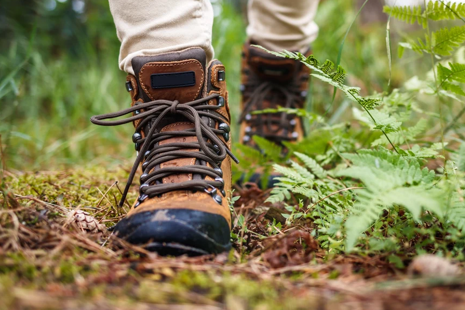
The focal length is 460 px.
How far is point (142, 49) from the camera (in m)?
0.46
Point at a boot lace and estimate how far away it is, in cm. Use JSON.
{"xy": [175, 150], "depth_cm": 45.0}
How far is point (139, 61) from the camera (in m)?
0.45
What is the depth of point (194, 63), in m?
0.45
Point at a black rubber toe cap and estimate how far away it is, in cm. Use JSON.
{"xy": [177, 232], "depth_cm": 37.6}
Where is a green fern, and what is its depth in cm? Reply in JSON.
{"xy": [329, 76], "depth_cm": 44.6}
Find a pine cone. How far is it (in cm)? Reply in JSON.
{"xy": [432, 267], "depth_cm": 32.7}
